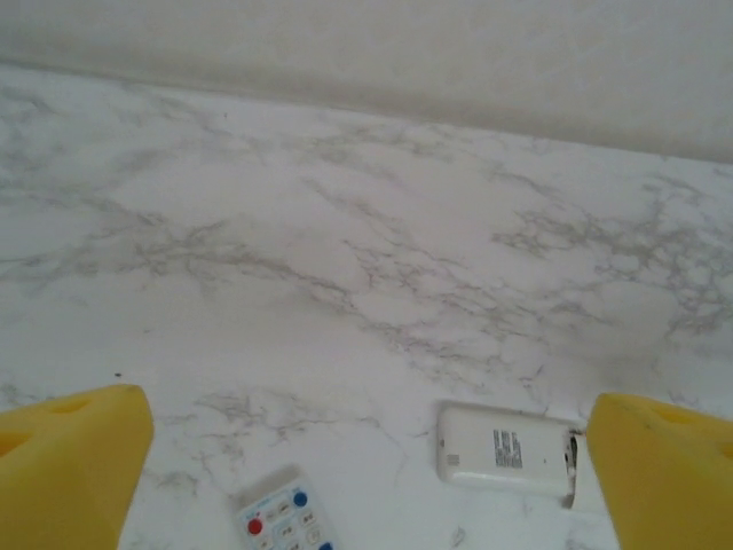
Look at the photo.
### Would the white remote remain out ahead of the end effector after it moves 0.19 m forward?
No.

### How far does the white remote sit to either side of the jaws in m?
Left: 0.049 m.

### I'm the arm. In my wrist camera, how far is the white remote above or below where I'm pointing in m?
Down: 0.194 m.

